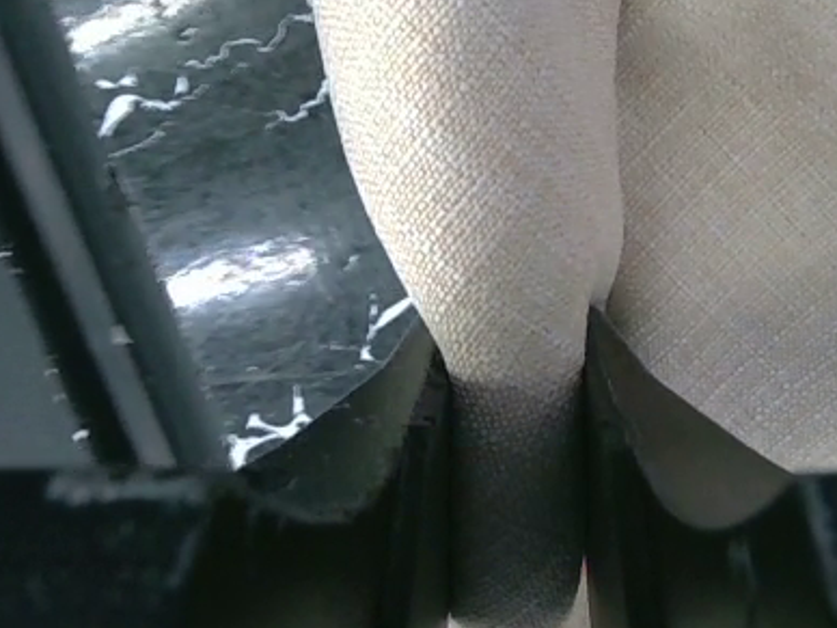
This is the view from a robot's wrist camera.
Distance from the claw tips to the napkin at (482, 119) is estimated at 5.3 centimetres.
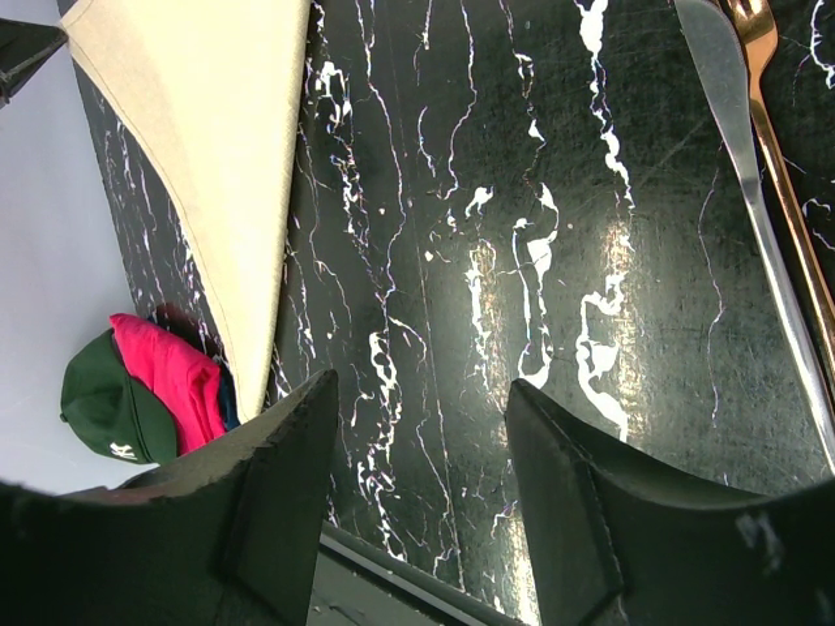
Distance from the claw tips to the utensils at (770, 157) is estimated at 16.3 centimetres.
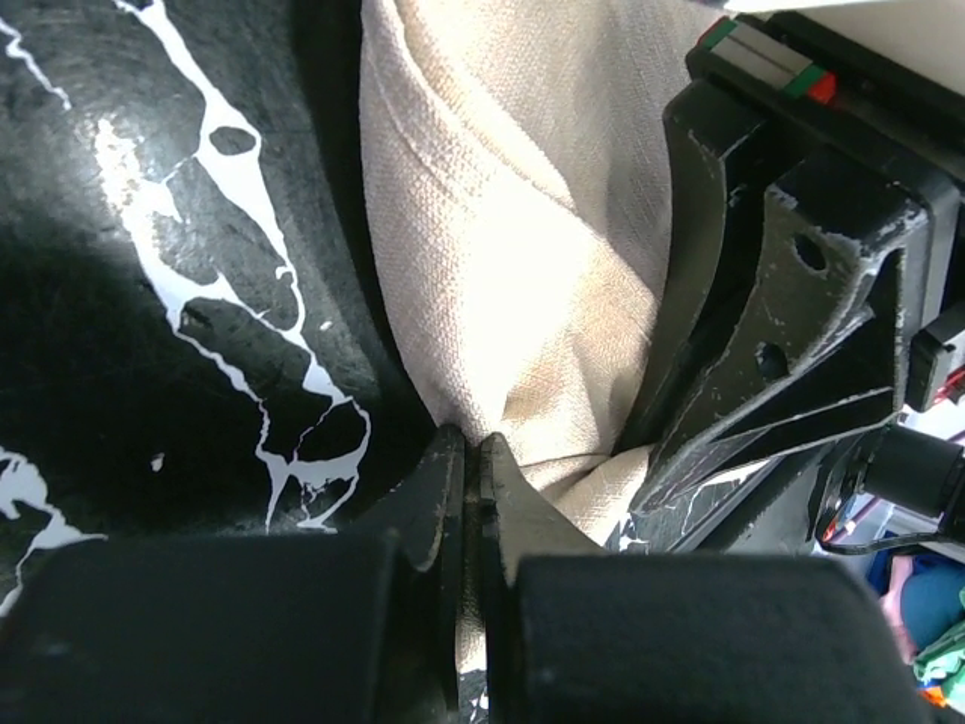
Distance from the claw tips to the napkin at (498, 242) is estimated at 5.3 centimetres.
